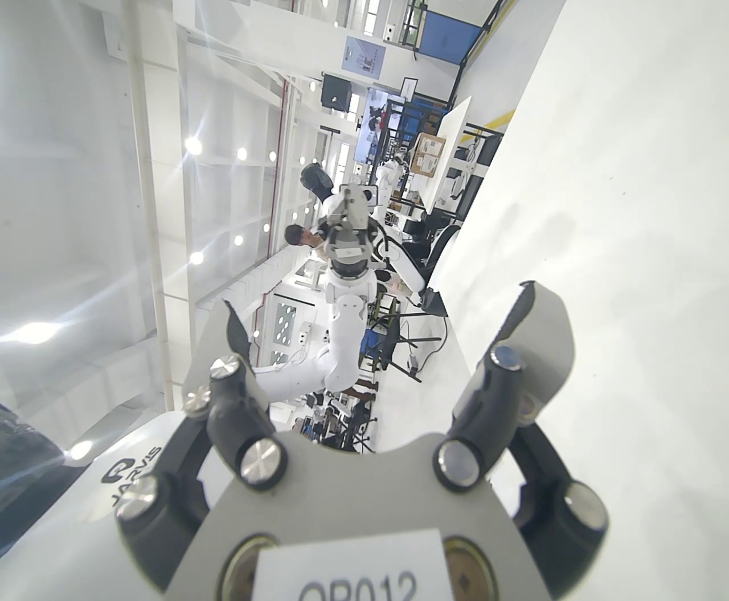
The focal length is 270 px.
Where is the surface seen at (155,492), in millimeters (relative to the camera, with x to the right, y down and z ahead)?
(-51, 49, 59)

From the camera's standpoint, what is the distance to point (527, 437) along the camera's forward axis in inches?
3.03

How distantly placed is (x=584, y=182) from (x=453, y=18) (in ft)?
16.44

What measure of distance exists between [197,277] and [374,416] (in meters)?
3.84

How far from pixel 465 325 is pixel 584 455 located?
0.27 m

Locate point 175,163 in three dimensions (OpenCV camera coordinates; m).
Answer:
(-2.512, -1.588, 3.265)

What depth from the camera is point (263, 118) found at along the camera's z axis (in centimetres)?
475.5

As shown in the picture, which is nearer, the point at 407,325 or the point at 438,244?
the point at 438,244

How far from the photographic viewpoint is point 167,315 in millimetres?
3947

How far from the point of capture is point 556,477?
0.230ft

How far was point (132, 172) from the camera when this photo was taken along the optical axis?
313.9 cm

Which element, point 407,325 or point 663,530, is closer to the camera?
point 663,530

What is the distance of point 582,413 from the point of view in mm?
206

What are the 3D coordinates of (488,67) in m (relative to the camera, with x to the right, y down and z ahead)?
(1.435, -2.654, 3.122)

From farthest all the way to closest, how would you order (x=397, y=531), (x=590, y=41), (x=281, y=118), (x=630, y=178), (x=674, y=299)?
(x=281, y=118)
(x=590, y=41)
(x=630, y=178)
(x=674, y=299)
(x=397, y=531)

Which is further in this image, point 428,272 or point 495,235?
point 428,272

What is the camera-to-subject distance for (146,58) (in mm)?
2833

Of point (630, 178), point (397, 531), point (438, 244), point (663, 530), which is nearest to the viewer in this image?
point (397, 531)

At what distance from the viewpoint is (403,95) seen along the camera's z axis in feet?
13.75

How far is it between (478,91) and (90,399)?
21.320 feet

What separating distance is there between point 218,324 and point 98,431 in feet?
18.32

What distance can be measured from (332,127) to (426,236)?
435.1 centimetres

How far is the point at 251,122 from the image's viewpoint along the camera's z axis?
452.3 centimetres
